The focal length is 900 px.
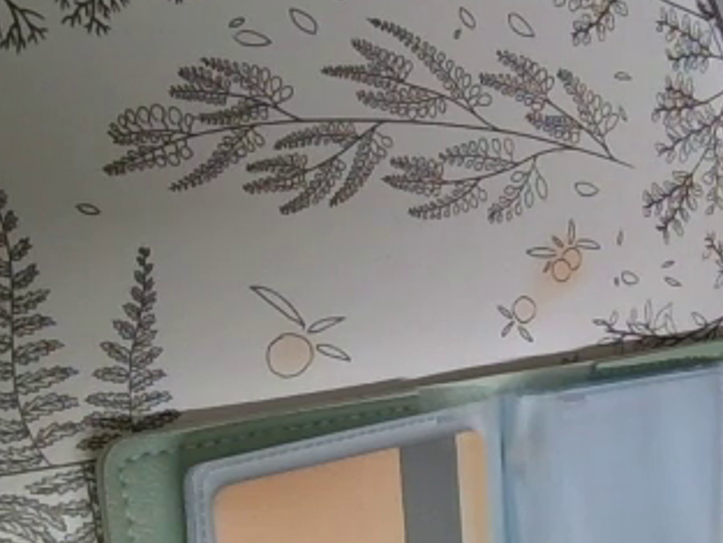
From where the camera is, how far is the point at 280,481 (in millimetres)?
150

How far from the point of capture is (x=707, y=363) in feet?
0.662

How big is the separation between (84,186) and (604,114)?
0.358 feet

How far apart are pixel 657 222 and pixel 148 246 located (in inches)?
4.52

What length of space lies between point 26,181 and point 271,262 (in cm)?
4.0

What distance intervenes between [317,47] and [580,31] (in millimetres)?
62

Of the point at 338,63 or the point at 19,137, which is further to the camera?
the point at 338,63

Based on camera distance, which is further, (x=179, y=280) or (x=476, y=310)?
(x=476, y=310)

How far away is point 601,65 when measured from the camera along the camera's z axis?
19.4 centimetres

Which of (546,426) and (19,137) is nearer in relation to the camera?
(19,137)

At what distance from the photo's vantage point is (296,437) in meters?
0.159

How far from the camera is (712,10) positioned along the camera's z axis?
8.28 inches

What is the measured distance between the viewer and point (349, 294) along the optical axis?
16.7cm

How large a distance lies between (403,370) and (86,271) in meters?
0.060

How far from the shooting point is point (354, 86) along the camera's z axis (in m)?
0.167

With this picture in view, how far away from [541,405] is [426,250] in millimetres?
40

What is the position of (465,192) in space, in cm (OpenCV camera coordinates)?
(2.1, -1.5, 17.8)

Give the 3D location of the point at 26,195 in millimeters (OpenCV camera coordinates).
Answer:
(-49, -11, 142)

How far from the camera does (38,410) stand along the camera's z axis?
0.470ft

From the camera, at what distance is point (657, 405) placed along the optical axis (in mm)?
190

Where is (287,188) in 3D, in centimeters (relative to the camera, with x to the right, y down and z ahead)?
(-1.2, -1.4, 16.1)
